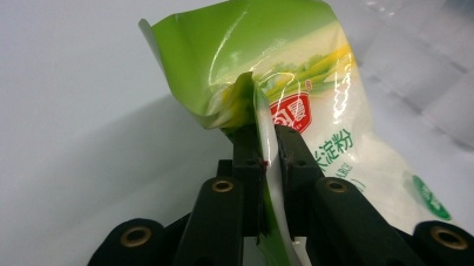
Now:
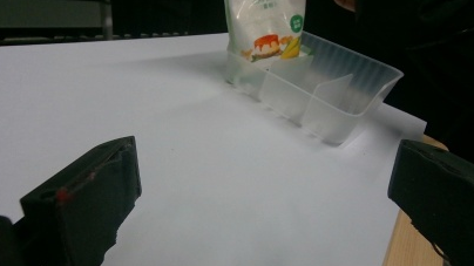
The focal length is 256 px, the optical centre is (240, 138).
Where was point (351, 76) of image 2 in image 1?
out of view
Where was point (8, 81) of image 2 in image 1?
[33, 39]
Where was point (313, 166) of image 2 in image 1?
[442, 191]
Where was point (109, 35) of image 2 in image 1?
out of view
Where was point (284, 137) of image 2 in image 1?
[398, 134]
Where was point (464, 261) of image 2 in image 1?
on the gripper
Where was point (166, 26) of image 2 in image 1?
out of view
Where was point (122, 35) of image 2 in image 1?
out of view
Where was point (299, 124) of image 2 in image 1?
[421, 110]
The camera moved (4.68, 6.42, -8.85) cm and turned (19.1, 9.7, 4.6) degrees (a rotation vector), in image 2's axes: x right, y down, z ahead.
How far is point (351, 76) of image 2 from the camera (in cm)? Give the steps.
Match in image 1: out of view, so can't triangulate
Depth ≈ 38.9 cm
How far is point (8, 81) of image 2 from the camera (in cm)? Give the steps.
Match in image 1: (33, 39)
Lens distortion: small
With the camera's turn undone = (33, 39) rotated by (-19.1, -9.7, -4.6) degrees = (-38, 140)
Parallax in y = 140 - 81 = 59 px
Pixels from centre = 140 - 138 = 2 px
Depth = (focal length * move down - pixels from centre * move ahead) / parallax = (256 * 6.42 - 2 * (-8.85)) / 59 = (1643.52 - (-17.7)) / 59 = 1661.22 / 59 = 28.2 cm
